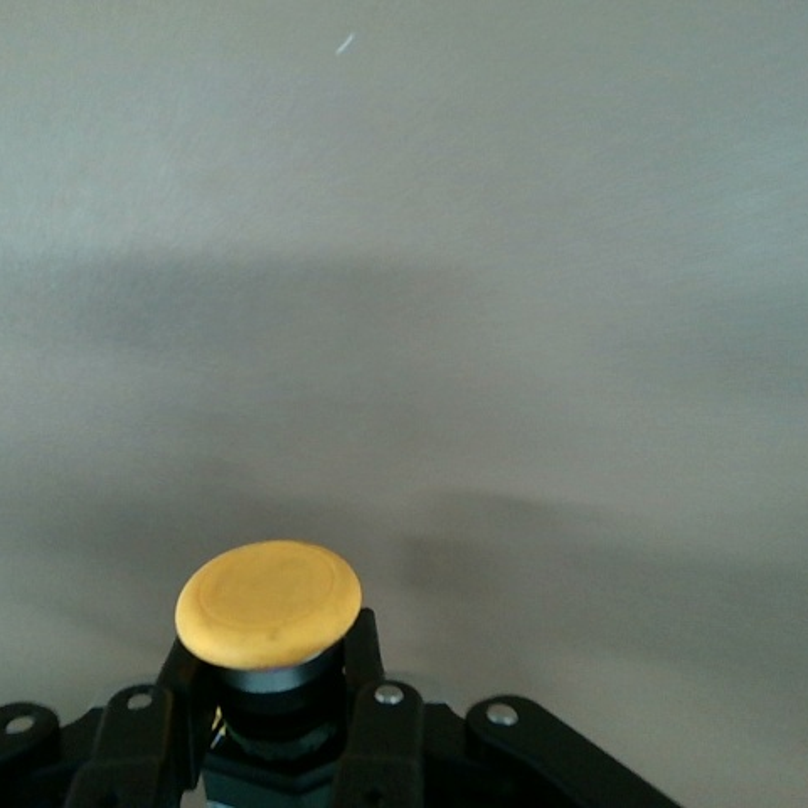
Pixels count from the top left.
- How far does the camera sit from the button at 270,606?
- 13 cm
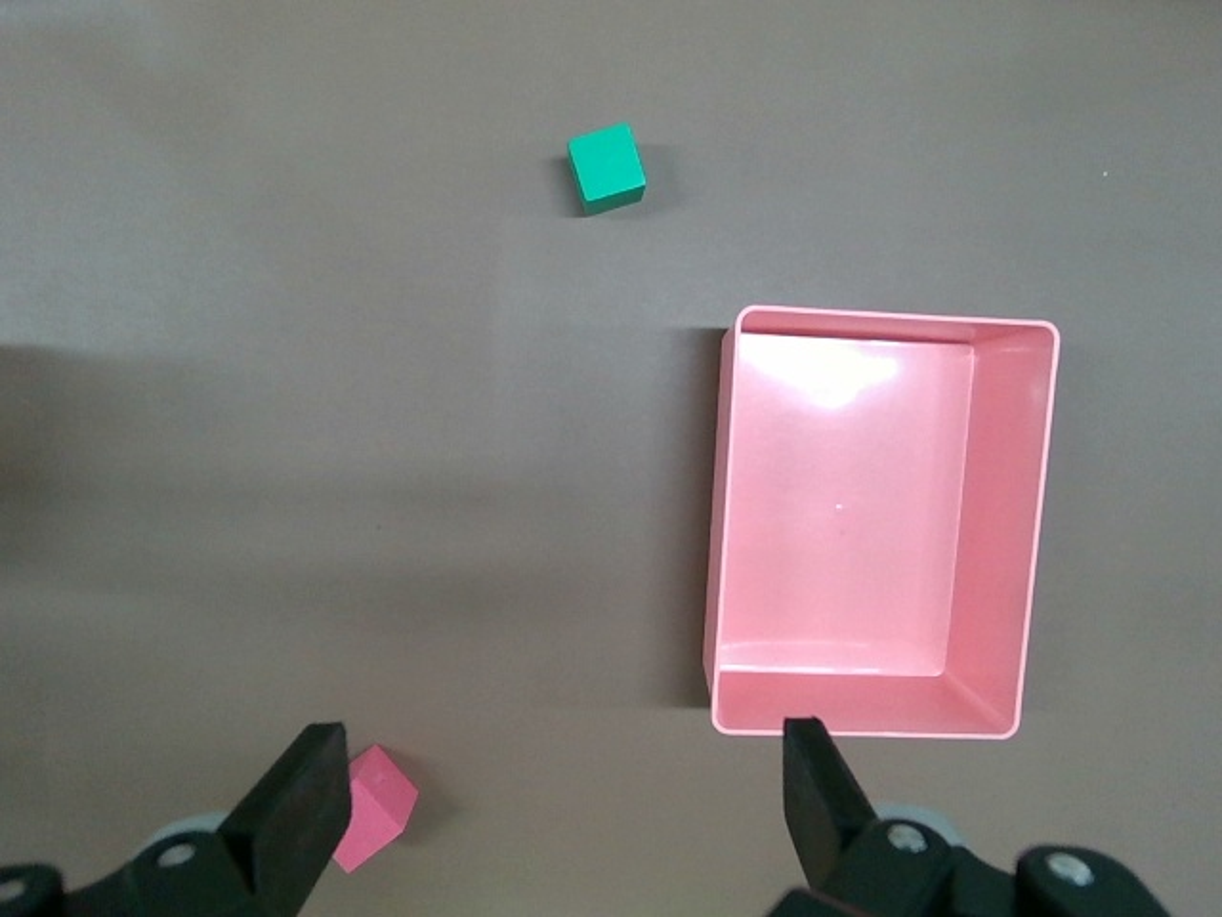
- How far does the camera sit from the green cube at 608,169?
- 56 cm
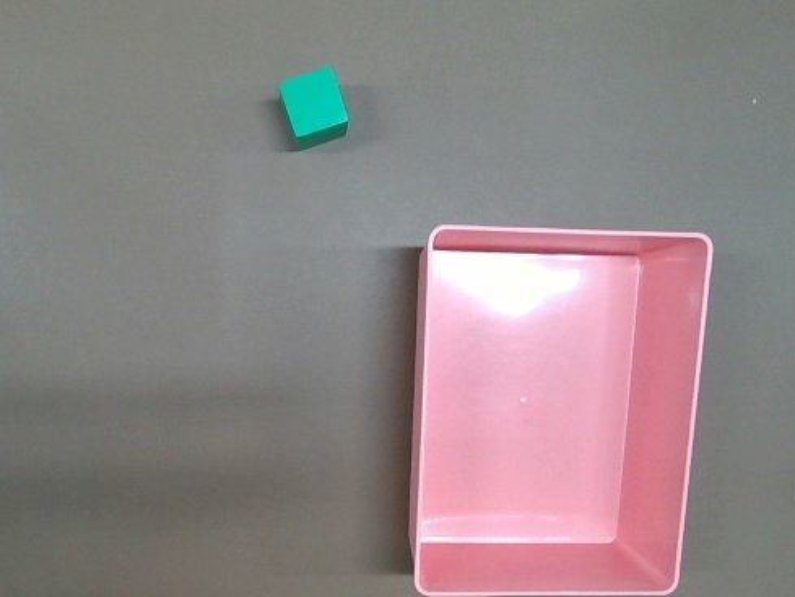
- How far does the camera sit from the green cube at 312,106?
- 54 cm
